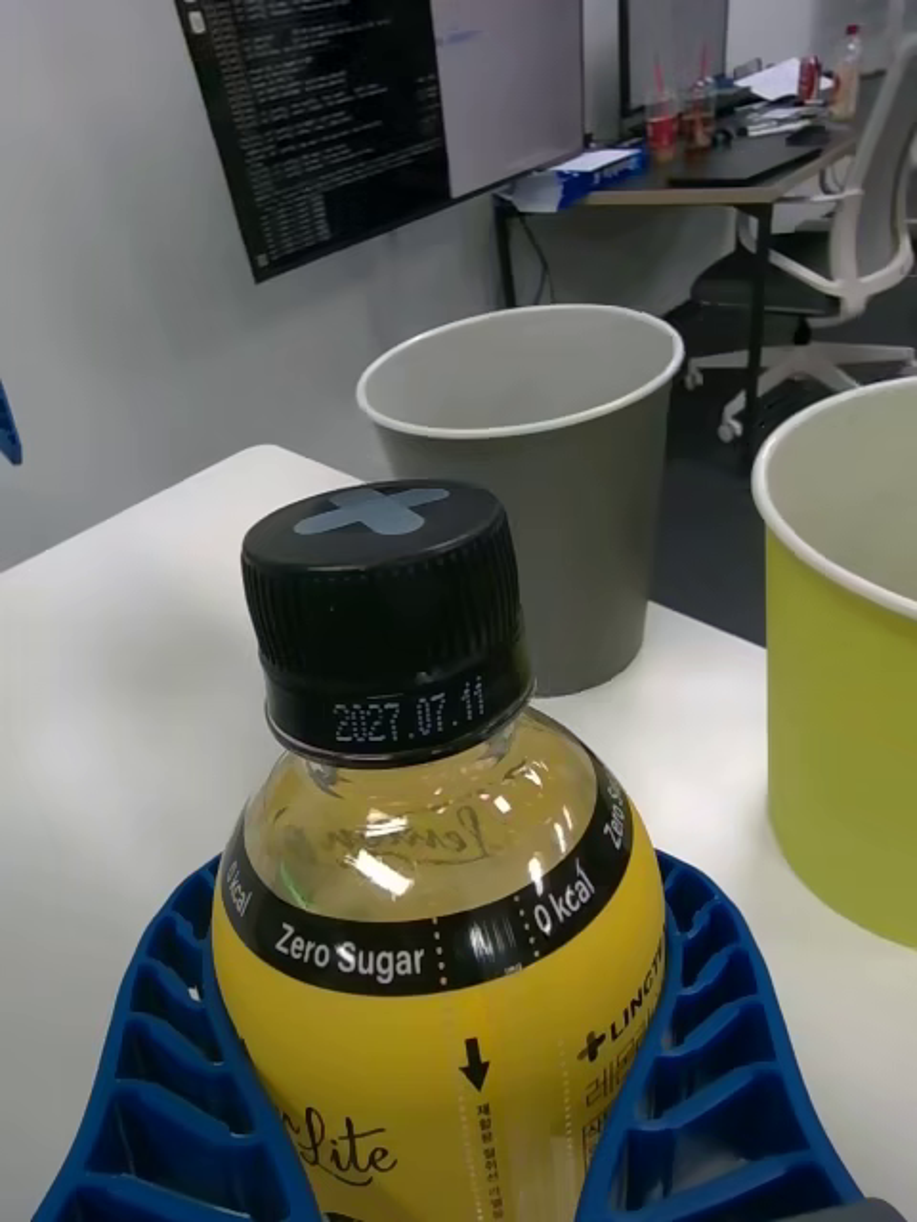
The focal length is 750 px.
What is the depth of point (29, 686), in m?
0.679
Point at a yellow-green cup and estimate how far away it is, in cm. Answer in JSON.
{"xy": [839, 503], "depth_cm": 38.2}
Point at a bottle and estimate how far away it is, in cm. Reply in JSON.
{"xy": [434, 940], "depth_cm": 9.8}
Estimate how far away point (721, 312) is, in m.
3.082
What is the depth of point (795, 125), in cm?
218.1
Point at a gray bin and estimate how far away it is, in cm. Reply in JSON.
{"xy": [574, 426], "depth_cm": 40.2}
